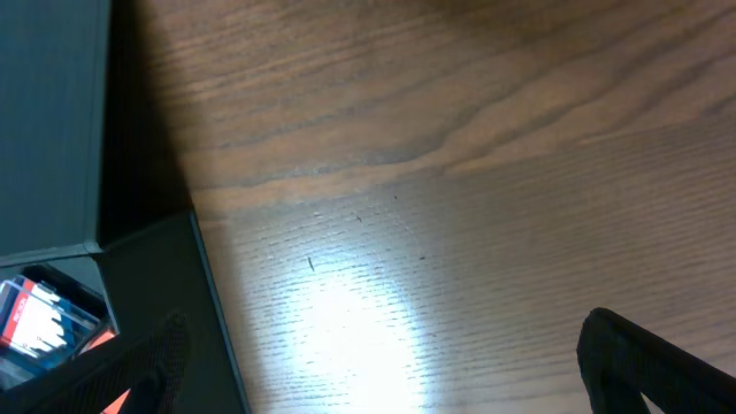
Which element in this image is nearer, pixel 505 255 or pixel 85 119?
pixel 85 119

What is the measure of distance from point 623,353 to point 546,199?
0.167 m

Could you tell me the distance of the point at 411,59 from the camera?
0.211 m

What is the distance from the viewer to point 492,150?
0.218 m

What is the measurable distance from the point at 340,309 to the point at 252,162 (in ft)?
0.367

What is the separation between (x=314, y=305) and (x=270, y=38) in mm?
168

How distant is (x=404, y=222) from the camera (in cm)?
23.2

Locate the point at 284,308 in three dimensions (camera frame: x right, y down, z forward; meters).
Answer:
(-0.054, 0.070, 0.252)

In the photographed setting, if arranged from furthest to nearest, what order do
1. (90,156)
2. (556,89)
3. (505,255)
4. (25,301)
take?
1. (25,301)
2. (505,255)
3. (556,89)
4. (90,156)

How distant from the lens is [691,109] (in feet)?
0.673

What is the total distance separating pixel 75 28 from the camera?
194mm

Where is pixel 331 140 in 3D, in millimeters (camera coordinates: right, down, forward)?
(-20, -39, 225)

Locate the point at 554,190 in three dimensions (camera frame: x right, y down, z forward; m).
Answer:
(0.113, -0.009, 0.221)

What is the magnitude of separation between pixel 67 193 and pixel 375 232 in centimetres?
16.0

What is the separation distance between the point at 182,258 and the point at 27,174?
8.5 cm

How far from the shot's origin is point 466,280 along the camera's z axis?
238 millimetres

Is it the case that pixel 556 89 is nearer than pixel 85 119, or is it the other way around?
pixel 85 119

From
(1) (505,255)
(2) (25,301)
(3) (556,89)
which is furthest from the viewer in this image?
(2) (25,301)

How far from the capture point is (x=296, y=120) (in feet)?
0.733

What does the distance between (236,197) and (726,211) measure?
0.293 m

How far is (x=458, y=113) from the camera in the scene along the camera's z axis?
215 millimetres

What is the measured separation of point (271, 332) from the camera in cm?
25.7

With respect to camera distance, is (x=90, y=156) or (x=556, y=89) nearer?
(x=90, y=156)
